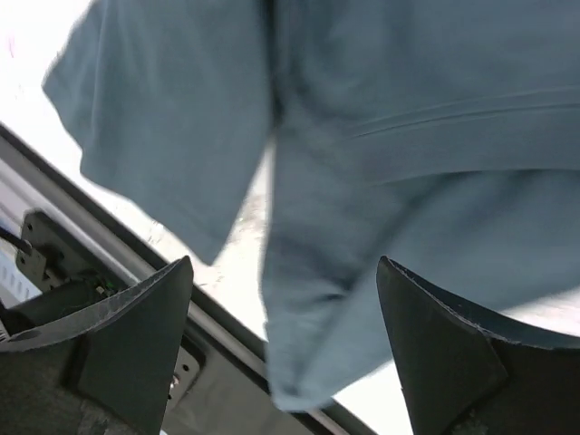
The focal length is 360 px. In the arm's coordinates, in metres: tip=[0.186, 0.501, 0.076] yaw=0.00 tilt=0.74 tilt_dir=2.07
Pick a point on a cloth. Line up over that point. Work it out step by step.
Cloth: at (405, 109)
Going straight down, the gripper lands at: (327, 231)
Error right in the image ≈ 0.039 m
Error up in the image ≈ 0.067 m
Image right, in the arm's axes = (cos(yaw), sin(yaw)) = (cos(0.00), sin(0.00)) = (1.000, 0.000)
Image up, in the arm's axes = (-sin(yaw), cos(yaw)) = (0.000, 1.000)
Move = error right × image right + error up × image up = 0.039 × (1.000, 0.000) + 0.067 × (0.000, 1.000) = (0.039, 0.067) m
Goal = tip + move = (0.186, 0.501) + (0.039, 0.067) = (0.225, 0.568) m
Distance to move = √(0.039² + 0.067²) = 0.078 m
Lined up already (within 0.02 m)? 0.078 ≥ 0.02, so no
